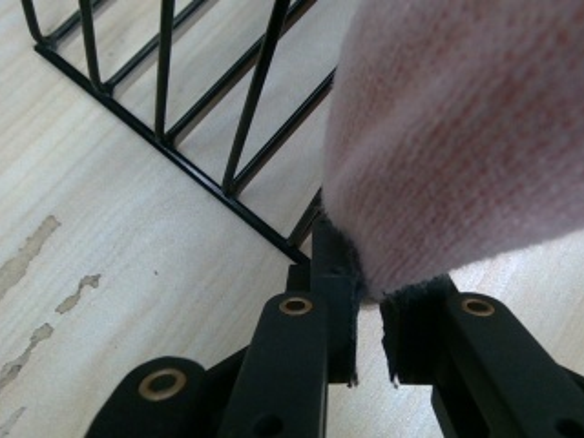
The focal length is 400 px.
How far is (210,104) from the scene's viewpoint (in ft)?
0.54

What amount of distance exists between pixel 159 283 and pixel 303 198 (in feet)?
0.21

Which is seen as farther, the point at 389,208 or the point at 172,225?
the point at 172,225

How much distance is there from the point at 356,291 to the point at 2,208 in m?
0.14

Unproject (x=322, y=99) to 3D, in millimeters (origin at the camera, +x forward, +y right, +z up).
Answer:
(167, 13, 50)

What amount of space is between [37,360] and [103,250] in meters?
0.04

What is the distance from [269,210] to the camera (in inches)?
6.22

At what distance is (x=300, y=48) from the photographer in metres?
0.17

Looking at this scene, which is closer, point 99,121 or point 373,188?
point 373,188

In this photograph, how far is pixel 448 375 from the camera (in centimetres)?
7.2

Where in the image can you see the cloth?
(531, 117)

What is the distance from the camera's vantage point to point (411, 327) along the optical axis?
7.8 centimetres

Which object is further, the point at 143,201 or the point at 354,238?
the point at 143,201

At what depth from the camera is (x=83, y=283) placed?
152 millimetres

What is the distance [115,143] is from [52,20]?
6.2 centimetres

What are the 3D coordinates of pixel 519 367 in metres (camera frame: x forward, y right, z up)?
(0.054, 0.033, -0.022)

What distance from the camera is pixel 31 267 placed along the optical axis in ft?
0.50

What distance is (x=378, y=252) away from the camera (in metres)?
0.08
